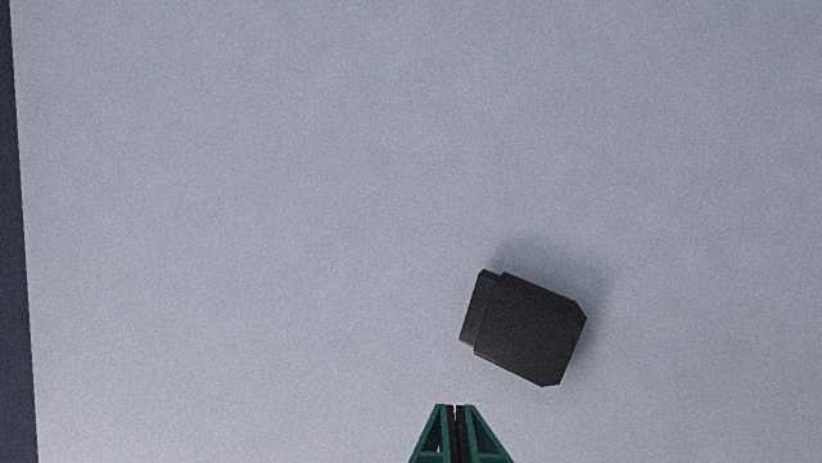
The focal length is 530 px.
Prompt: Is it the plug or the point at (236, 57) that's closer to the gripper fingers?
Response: plug

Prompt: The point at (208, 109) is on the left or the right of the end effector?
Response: left

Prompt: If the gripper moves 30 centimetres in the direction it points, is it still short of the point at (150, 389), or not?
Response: No

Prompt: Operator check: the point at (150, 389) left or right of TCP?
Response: left

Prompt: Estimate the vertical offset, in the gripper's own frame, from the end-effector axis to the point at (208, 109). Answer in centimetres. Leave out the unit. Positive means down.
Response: -9.4

